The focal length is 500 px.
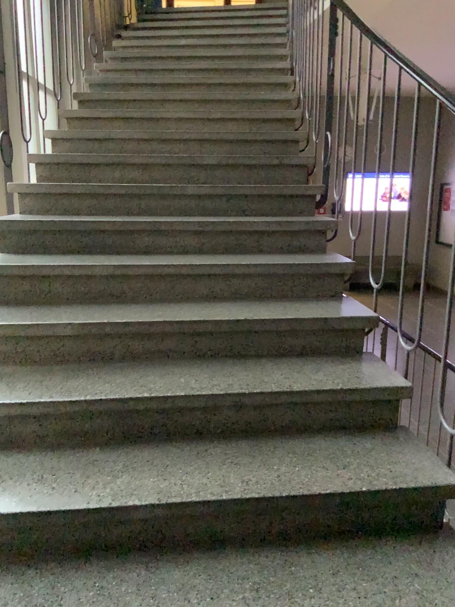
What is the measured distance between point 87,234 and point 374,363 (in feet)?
4.63

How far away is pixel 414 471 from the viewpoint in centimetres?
139

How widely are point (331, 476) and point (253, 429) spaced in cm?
32

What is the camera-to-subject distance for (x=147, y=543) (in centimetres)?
132

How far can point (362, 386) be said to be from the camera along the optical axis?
162cm

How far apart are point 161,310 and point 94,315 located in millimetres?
244

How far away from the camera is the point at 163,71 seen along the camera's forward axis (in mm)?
4148

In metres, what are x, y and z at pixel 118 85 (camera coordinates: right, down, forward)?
(-0.84, -1.63, 3.88)

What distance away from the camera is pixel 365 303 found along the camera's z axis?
2098 mm

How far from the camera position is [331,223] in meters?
2.41

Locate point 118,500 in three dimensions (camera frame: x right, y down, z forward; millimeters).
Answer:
(-274, 516, 1276)

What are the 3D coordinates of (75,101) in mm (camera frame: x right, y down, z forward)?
(-1063, -1374, 3545)

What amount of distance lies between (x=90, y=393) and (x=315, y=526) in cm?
76

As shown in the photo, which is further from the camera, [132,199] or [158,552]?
[132,199]

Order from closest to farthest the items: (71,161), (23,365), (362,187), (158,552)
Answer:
(158,552) < (23,365) < (362,187) < (71,161)

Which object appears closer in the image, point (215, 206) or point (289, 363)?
point (289, 363)

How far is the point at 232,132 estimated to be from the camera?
10.4 feet

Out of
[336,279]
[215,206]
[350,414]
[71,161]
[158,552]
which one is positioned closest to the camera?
[158,552]

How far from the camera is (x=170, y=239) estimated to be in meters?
2.39

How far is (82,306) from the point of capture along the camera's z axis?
1.93 meters

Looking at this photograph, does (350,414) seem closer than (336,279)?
Yes

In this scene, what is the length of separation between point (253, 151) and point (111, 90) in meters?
1.48

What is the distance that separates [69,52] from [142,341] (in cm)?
266
